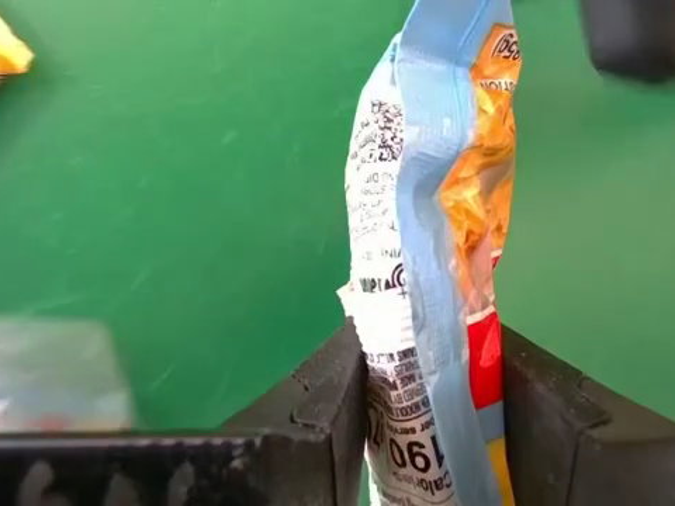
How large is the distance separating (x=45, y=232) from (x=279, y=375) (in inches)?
5.84

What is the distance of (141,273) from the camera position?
0.858ft

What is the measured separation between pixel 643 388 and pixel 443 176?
0.913 ft

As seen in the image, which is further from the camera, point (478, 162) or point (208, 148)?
point (208, 148)

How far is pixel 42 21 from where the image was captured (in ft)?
0.89

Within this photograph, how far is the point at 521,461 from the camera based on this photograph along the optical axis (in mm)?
73

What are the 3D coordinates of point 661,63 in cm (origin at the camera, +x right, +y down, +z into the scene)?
(11.6, -6.8, 15.1)

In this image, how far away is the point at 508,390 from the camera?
3.06 inches

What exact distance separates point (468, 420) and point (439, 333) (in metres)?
0.02

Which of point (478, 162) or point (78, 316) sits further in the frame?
point (78, 316)

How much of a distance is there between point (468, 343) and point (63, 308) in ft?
0.81

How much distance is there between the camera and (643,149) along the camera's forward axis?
0.29 metres

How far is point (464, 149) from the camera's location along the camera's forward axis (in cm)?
8.2

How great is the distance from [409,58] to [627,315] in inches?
10.61

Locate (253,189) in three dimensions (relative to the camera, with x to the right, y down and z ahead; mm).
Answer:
(-47, -37, 269)

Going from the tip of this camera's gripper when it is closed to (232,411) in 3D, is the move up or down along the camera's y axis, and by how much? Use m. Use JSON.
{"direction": "down", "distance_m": 0.067}

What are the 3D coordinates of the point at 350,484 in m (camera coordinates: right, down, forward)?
(0.002, 0.037, 0.072)

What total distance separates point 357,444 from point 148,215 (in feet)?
0.73

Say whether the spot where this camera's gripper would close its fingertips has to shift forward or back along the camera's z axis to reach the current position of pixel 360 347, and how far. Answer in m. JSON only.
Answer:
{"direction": "back", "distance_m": 0.021}

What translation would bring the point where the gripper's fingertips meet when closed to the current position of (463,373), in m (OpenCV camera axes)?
(0.001, 0.001, -0.030)

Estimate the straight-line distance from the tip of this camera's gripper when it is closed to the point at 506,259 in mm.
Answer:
187

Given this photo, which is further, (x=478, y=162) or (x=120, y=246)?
(x=120, y=246)

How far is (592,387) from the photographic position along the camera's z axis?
6.7 cm

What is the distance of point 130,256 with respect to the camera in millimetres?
262

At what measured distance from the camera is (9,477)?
0.04 meters
